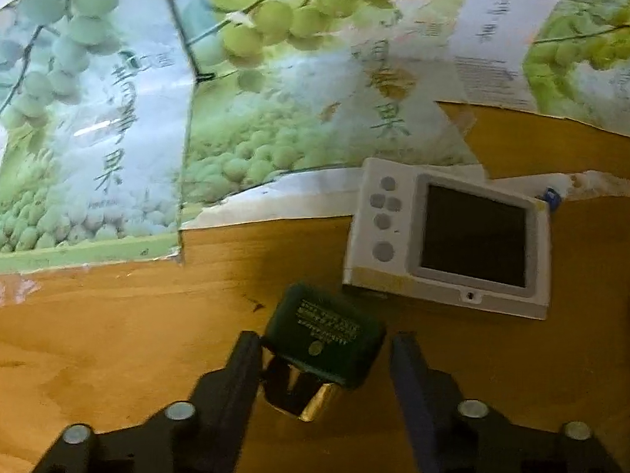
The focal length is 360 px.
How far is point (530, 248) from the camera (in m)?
0.139
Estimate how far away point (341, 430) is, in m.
0.140
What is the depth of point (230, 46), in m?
0.177
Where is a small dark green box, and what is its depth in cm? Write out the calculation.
Pixel: (317, 332)
Edges: (274, 310), (373, 360)
Size in the image = sqrt((373 - 274)^2 + (360 - 310)^2) = 111 px
Physical size ≈ 3.7 cm
Distance = focal length * physical size / size in the image = 360 * 3.7 / 111 = 12.0 cm
